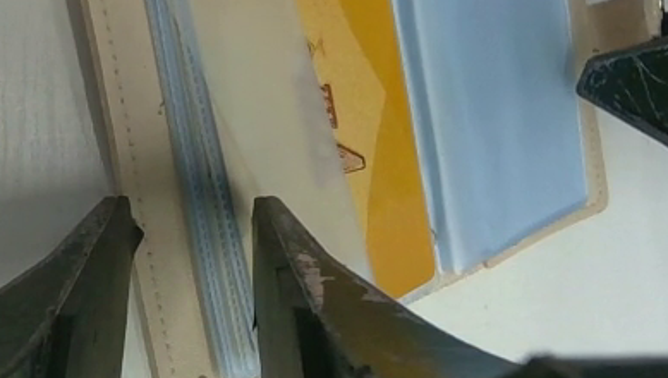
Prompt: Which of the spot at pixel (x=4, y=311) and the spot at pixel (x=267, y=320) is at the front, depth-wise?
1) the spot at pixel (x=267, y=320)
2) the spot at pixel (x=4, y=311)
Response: 2

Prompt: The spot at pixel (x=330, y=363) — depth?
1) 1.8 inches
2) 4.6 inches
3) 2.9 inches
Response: 3

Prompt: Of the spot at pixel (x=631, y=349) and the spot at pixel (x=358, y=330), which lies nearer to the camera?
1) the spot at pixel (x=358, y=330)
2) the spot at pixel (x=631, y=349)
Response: 1

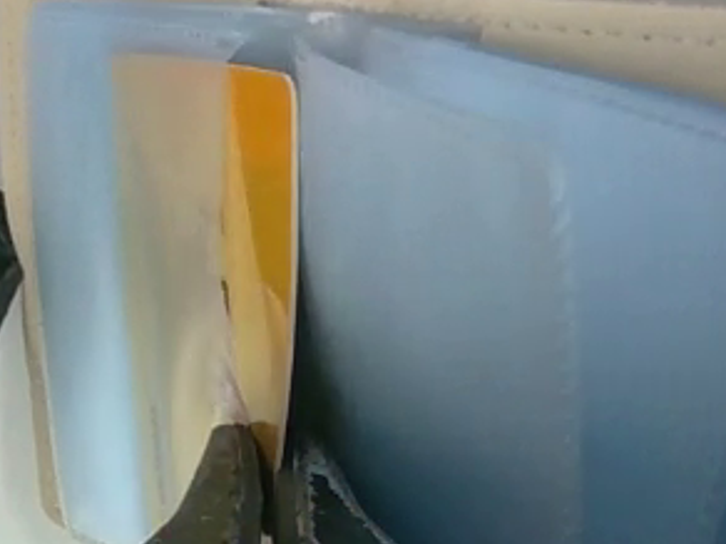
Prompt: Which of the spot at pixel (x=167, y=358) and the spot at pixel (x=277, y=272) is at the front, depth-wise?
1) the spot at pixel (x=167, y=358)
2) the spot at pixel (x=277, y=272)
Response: 2

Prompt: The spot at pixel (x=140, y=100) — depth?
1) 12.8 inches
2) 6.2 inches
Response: 2

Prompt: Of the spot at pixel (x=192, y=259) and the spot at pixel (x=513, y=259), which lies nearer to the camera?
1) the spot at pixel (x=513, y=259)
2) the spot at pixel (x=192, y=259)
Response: 1

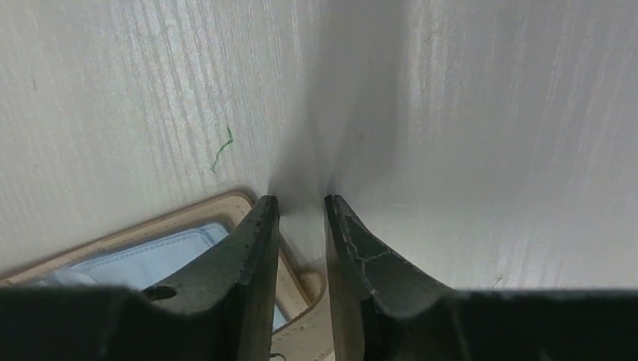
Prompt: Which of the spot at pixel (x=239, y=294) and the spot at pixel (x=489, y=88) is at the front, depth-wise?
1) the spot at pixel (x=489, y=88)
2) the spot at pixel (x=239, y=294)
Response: 2

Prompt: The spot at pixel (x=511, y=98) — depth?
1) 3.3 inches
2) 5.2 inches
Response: 2

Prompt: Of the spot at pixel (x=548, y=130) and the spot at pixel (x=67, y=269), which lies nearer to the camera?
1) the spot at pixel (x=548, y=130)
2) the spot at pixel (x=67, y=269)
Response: 1

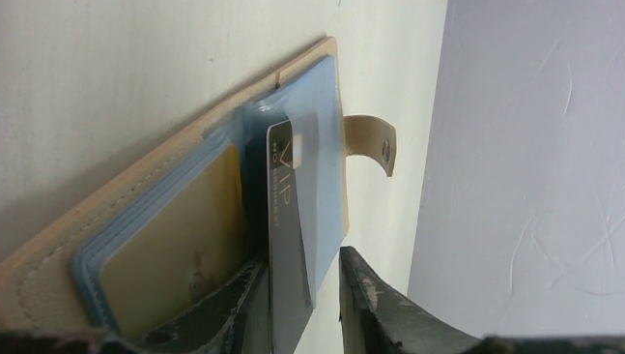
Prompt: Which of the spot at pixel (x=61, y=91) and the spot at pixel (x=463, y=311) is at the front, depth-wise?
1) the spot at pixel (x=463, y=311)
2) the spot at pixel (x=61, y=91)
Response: 2

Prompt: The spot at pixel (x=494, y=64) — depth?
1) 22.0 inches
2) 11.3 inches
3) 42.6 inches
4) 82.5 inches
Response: 1

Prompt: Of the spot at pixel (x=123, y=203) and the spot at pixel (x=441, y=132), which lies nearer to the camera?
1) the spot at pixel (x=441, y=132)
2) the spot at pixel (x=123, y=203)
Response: 2

